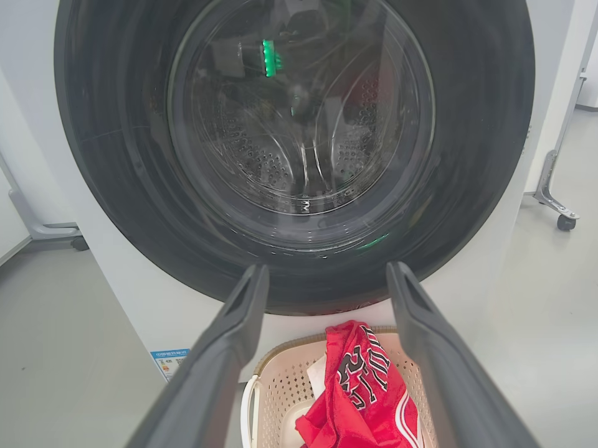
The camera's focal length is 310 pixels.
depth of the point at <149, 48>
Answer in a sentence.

Its depth is about 11.2 inches.

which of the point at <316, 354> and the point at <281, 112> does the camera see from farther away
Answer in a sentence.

That's the point at <316, 354>.

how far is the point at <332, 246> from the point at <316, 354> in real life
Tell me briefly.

About 7.8 inches.

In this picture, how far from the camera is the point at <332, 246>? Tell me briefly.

Estimated at 15.9 inches.

